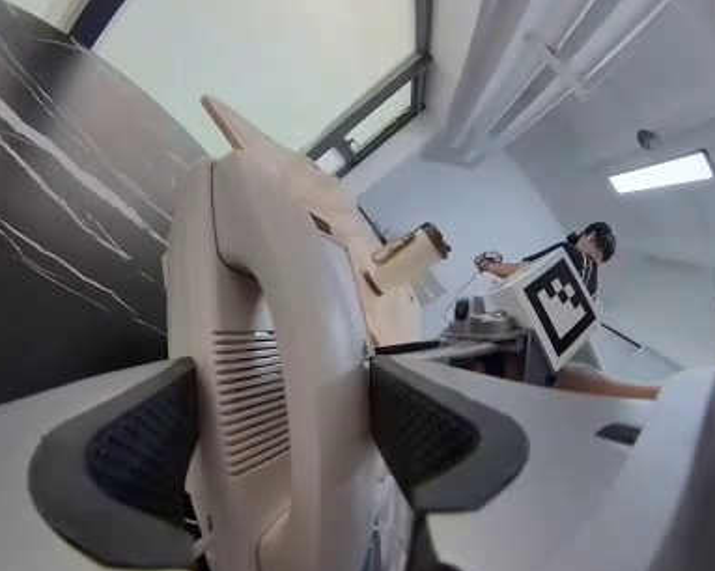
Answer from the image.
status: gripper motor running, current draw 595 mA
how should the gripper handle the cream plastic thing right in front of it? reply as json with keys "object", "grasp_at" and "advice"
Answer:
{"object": "cream plastic object with slats", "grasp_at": "the curved handle", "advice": "close the fingers gently around the handle and avoid pressing on the slats"}
Relative to the camera, is the point at [266, 379] nearer than the spot at [323, 159]? Return JSON.
Answer:
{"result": true}
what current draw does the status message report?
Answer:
the reported current draw is 595 mA.
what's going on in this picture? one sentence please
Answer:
a wide-angle view past two dark gripper fingers shows a cream plastic object with a curved handle and a slatted side, with a person in dark clothes in the background of a white room.
